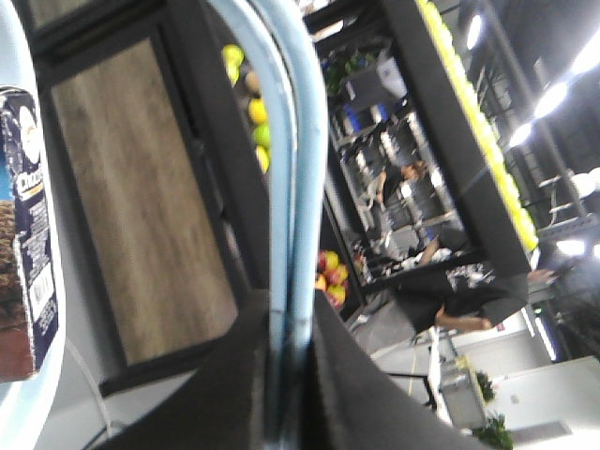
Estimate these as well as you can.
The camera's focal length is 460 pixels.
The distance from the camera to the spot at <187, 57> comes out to 1.41 meters.
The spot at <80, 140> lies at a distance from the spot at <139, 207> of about 0.31 meters.
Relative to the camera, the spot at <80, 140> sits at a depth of 1.50 meters.
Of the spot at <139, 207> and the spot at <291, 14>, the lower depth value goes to the spot at <291, 14>.
